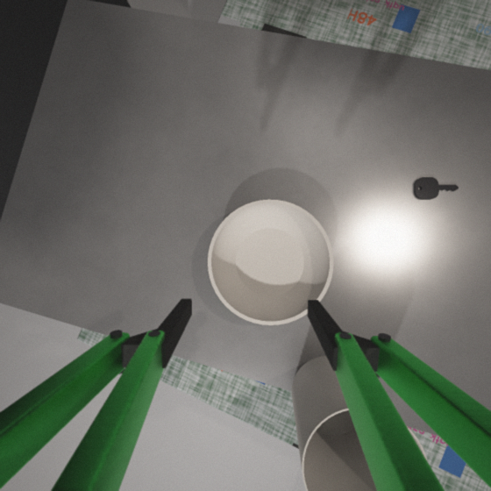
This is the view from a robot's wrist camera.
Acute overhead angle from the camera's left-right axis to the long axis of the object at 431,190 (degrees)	0 deg
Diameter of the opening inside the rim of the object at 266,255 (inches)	4 inches
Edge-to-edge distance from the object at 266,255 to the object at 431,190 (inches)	4 inches
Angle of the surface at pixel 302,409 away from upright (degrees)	1 deg
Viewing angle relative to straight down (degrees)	7 deg
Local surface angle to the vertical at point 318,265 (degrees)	36 deg
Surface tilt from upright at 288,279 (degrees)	90 deg
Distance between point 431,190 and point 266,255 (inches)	7 inches
